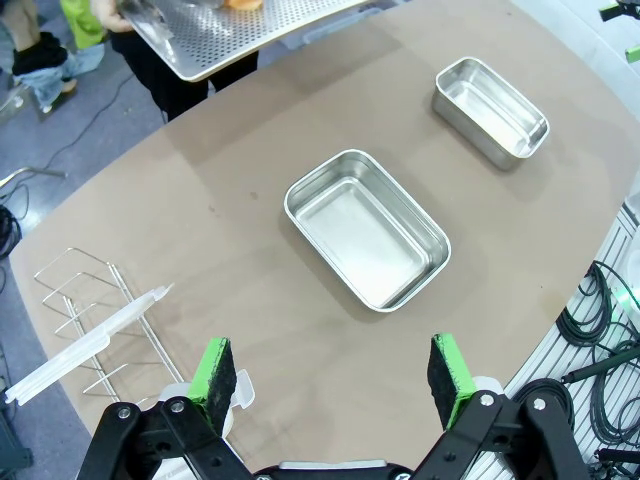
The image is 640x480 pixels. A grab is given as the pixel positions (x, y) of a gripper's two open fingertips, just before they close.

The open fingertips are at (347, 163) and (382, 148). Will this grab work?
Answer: No

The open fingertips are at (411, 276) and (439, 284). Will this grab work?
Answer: No

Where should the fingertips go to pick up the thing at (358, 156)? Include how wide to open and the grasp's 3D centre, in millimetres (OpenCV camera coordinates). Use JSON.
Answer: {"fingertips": [[380, 213], [406, 185]], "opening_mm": 55, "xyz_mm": [93, -53, 453]}

